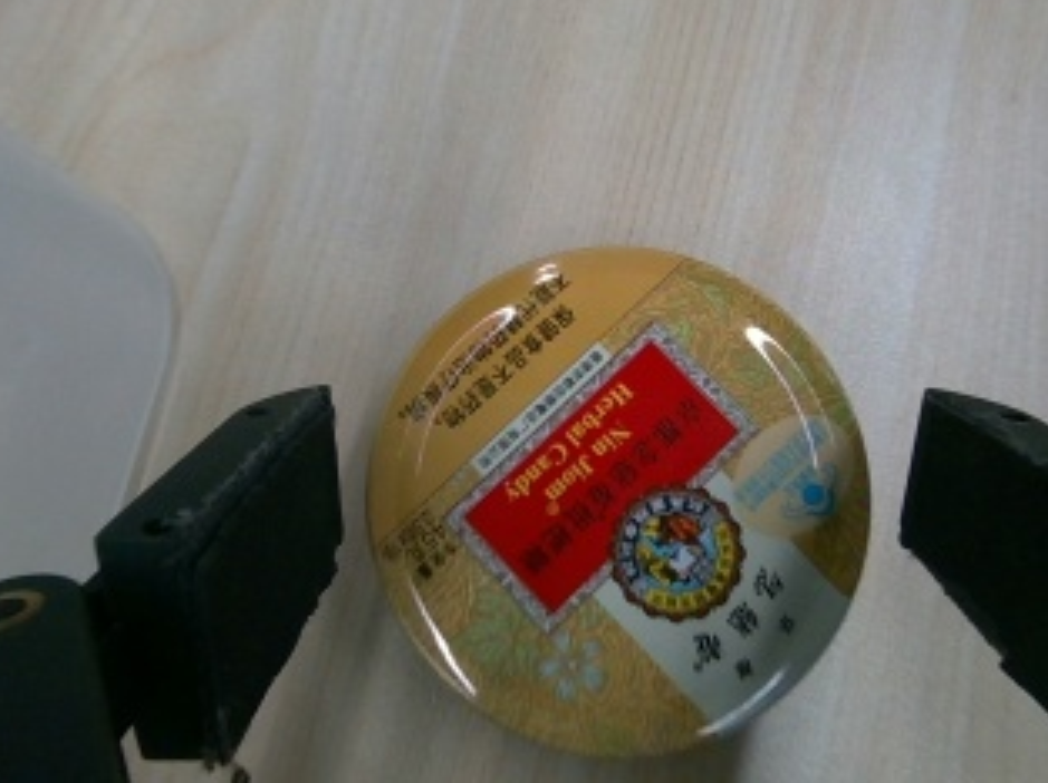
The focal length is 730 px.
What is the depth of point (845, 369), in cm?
12.9
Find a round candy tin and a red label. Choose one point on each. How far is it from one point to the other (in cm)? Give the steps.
Round candy tin: at (621, 480), depth ≈ 10.1 cm
Red label: at (641, 440), depth ≈ 10.2 cm
Offset across the image ≈ 0.6 cm
Depth offset = 10.2 - 10.1 = 0.1 cm
Straight-line distance = √(offset across the image² + depth offset²) = √(0.6² + 0.1²) = 0.6 cm
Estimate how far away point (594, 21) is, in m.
0.14
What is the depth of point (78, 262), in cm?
12.9
